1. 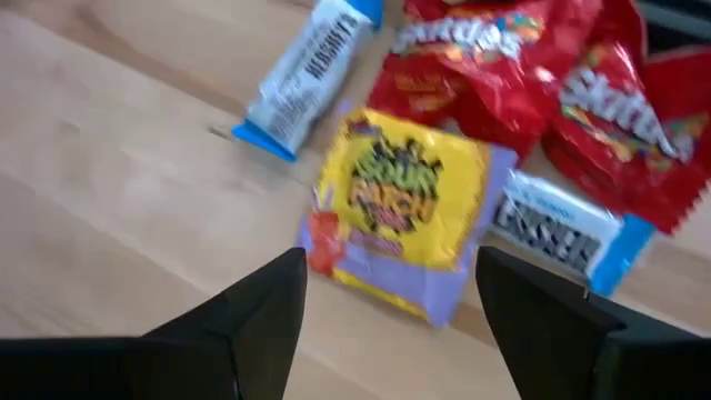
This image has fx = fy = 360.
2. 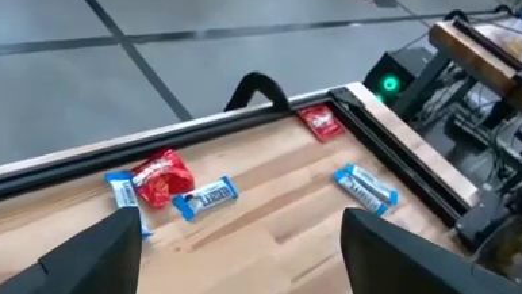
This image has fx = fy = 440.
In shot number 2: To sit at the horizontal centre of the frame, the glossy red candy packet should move right.
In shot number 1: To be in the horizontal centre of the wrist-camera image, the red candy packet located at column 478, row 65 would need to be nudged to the left.
